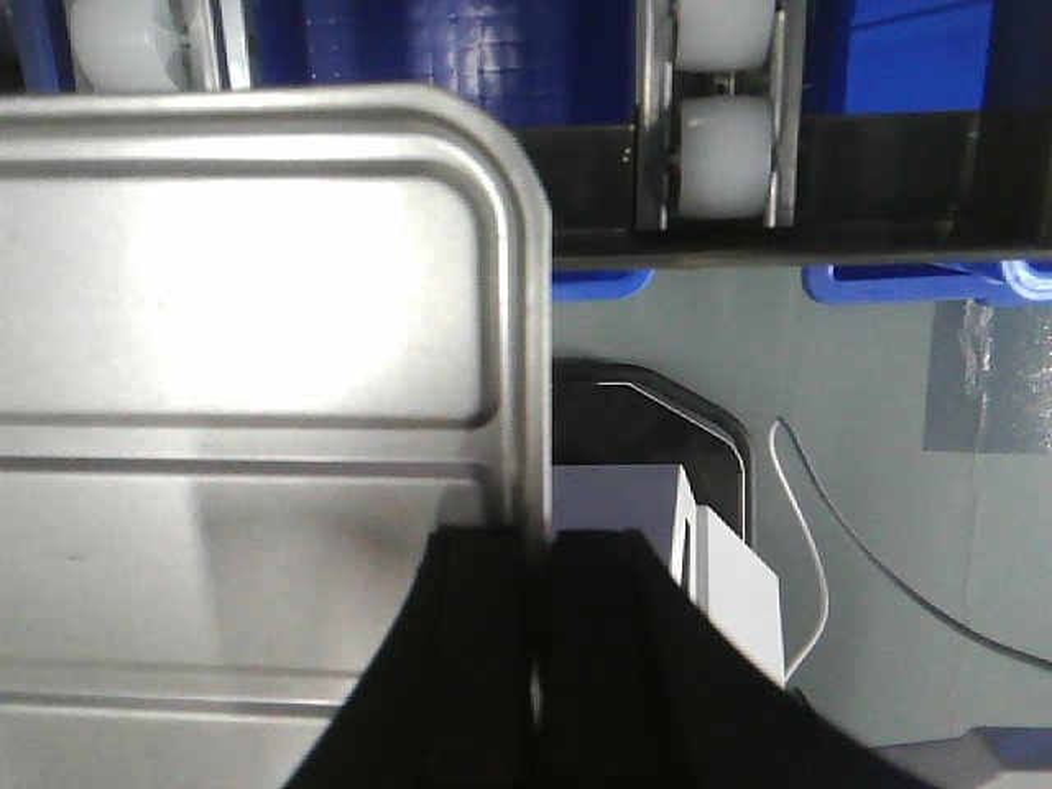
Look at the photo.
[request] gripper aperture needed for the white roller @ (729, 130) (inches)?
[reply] 0.9
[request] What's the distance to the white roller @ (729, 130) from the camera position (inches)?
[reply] 8.0
